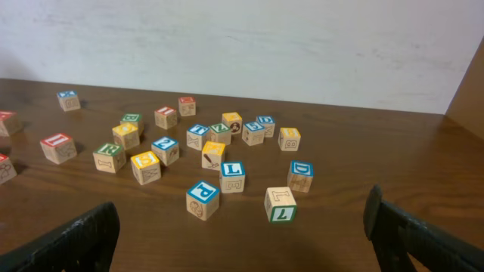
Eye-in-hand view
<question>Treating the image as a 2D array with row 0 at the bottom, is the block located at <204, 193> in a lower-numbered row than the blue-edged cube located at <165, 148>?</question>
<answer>Yes.</answer>
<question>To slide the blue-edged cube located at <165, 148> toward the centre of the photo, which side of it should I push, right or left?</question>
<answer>Left.</answer>
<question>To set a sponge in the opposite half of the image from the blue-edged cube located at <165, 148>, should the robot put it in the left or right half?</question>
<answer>Right.</answer>
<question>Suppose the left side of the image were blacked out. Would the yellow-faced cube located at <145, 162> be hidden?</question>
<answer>Yes.</answer>
